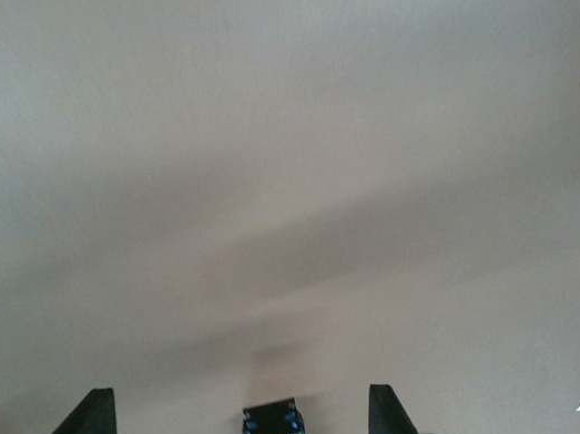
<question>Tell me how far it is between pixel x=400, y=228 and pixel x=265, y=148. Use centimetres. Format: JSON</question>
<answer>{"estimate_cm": 8.4}</answer>
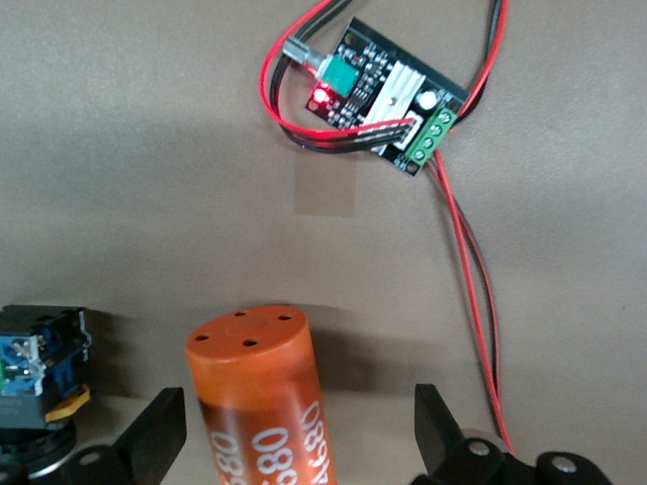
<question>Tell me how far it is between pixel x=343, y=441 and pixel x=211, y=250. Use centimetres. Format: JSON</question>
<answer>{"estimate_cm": 10.6}</answer>
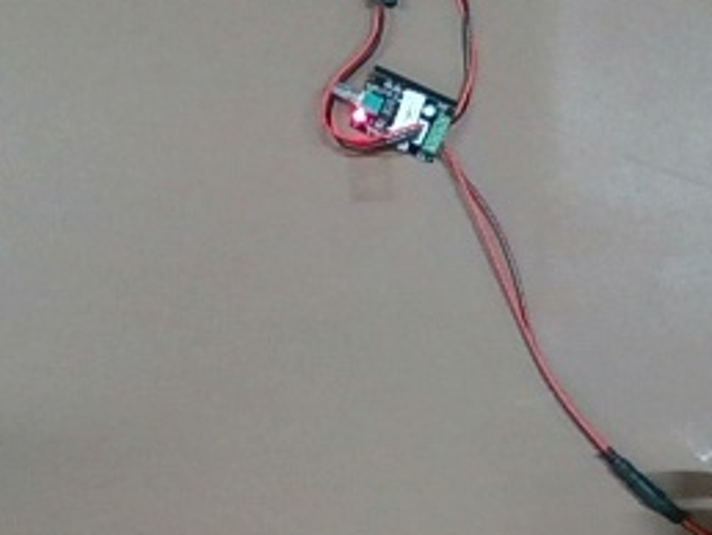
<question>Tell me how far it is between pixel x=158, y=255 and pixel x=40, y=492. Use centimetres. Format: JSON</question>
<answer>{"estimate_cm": 14.8}</answer>
